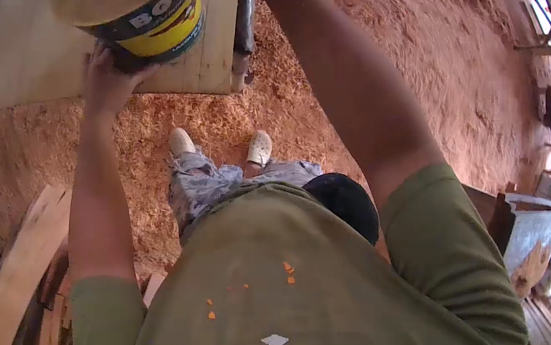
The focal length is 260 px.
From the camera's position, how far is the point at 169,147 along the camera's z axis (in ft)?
4.005

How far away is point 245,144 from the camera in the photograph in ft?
4.210

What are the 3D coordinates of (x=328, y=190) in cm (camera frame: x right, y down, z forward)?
(10.7, 3.6, 51.3)

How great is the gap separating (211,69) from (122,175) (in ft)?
3.580

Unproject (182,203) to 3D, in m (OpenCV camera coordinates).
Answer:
(-0.214, 0.071, 0.561)

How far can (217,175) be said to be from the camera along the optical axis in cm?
67.7

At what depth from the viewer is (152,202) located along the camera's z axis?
126.1 centimetres

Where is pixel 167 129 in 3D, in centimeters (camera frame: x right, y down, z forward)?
(-53.8, -22.9, 120.5)

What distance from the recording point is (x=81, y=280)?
0.688 feet

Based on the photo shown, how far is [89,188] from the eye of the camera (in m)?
0.270

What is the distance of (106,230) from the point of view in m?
0.257

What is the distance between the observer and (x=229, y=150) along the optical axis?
128.3 cm

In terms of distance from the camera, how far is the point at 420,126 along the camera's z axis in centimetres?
20.9
